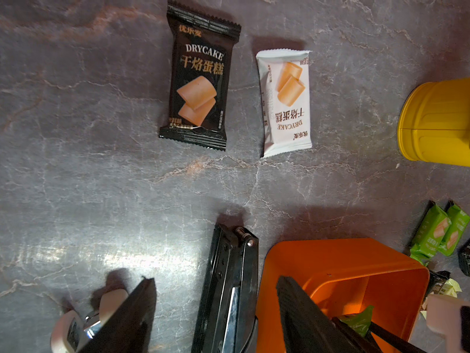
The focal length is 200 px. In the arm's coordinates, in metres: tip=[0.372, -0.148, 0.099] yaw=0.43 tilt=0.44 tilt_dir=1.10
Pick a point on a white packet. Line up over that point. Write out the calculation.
White packet: pixel (283, 64)
Spot straight below the gripper: (183, 216)
Gap right in the picture ≈ 0.084 m
Gap up in the picture ≈ 0.119 m
Picture right, in the arm's axes = (cos(yaw), sin(yaw)) = (cos(0.43), sin(0.43)) = (0.909, 0.417)
Picture up, in the arm's axes = (-sin(yaw), cos(yaw)) = (-0.417, 0.909)
Move = gap right × picture right + gap up × picture up = 0.084 × (0.909, 0.417) + 0.119 × (-0.417, 0.909) = (0.027, 0.143) m
New position = tip + move = (0.372, -0.148) + (0.027, 0.143) = (0.399, -0.005) m
Length of the move = √(0.027² + 0.143²) = 0.146 m
Lined up to begin with (within 0.02 m)? 0.146 ≥ 0.02, so no
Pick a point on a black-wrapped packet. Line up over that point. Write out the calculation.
Black-wrapped packet: pixel (206, 36)
Spot straight below the gripper: (183, 216)
Gap right in the picture ≈ 0.018 m
Gap up in the picture ≈ 0.129 m
Picture right, in the arm's axes = (cos(yaw), sin(yaw)) = (cos(0.43), sin(0.43)) = (0.909, 0.417)
Picture up, in the arm's axes = (-sin(yaw), cos(yaw)) = (-0.417, 0.909)
Move = gap right × picture right + gap up × picture up = 0.018 × (0.909, 0.417) + 0.129 × (-0.417, 0.909) = (-0.037, 0.125) m
New position = tip + move = (0.372, -0.148) + (-0.037, 0.125) = (0.335, -0.023) m
Length of the move = √((-0.037)² + 0.125²) = 0.130 m
Lined up to begin with (within 0.02 m)? 0.130 ≥ 0.02, so no
